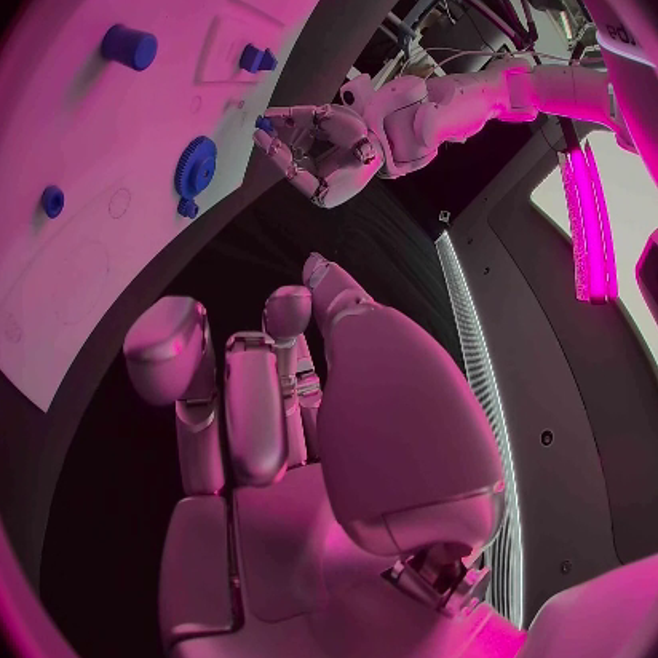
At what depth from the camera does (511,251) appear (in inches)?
59.71

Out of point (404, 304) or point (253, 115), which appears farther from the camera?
point (404, 304)

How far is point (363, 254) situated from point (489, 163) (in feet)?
7.725

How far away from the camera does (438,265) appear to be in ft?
7.558

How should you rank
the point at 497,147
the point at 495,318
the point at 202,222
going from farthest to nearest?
1. the point at 497,147
2. the point at 495,318
3. the point at 202,222

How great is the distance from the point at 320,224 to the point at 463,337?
1466 mm

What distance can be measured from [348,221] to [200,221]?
1.350 m

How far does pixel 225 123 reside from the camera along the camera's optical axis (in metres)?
0.201

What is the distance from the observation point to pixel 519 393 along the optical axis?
1.071m

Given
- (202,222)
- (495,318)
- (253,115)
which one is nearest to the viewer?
(253,115)

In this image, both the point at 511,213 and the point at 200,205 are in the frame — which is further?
the point at 511,213

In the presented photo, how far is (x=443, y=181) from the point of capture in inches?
91.69

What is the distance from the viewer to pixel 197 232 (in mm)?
304

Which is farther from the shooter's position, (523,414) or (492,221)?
(492,221)

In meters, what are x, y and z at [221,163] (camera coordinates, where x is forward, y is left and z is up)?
(0.247, 0.152, 0.184)

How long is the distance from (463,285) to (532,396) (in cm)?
121.1

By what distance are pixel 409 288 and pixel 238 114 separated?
1.572 meters

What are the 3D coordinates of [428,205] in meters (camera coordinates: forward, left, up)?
(2.543, -1.337, 1.359)

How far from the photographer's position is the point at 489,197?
79.84 inches

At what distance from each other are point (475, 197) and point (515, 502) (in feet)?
9.401

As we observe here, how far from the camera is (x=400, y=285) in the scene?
1.522 metres

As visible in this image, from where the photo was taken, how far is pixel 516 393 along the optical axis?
1093 mm

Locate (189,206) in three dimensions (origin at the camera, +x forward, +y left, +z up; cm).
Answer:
(21.1, 16.7, 11.6)
